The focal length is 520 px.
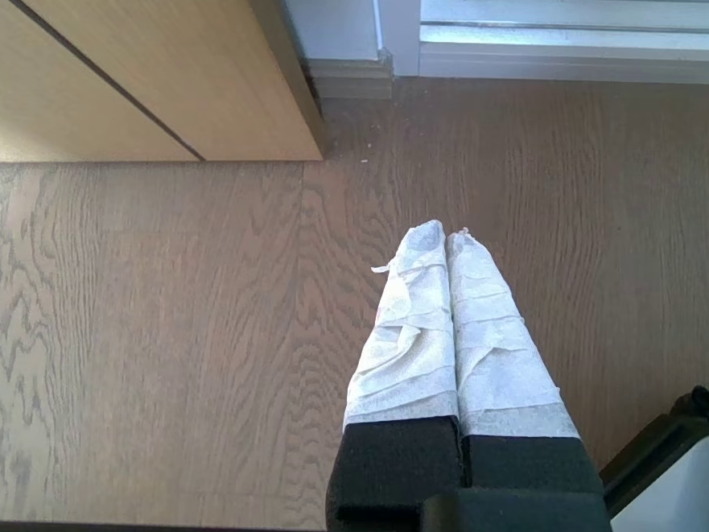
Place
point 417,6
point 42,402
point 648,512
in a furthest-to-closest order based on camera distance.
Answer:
point 42,402 → point 417,6 → point 648,512

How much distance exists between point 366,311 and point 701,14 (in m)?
0.551

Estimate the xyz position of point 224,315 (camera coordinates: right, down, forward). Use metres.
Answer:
(-0.162, 0.063, 0.673)

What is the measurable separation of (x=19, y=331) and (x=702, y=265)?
0.880 metres

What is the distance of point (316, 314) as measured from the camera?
0.668m

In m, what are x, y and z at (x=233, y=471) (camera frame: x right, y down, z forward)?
(-0.146, 0.250, 0.649)

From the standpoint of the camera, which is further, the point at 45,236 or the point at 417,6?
the point at 45,236

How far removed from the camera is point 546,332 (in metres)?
0.651

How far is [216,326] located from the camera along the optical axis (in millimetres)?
671

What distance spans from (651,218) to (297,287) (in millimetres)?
467

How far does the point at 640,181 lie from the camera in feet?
2.178

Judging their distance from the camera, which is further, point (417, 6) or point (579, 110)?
point (579, 110)

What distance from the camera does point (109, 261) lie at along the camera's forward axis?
69.0 cm

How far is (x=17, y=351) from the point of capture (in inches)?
27.33

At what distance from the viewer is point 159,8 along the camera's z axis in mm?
365

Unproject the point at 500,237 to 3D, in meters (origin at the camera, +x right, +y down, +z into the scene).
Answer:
(0.190, -0.038, 0.670)

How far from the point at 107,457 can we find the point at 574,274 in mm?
627

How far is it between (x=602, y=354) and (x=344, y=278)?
0.341 metres

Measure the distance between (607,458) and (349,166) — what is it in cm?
49.1

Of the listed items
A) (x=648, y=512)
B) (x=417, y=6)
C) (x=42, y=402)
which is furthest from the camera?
(x=42, y=402)

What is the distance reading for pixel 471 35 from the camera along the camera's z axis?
2.087 ft

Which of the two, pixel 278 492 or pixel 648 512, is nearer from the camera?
pixel 648 512

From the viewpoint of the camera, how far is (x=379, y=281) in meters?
0.672
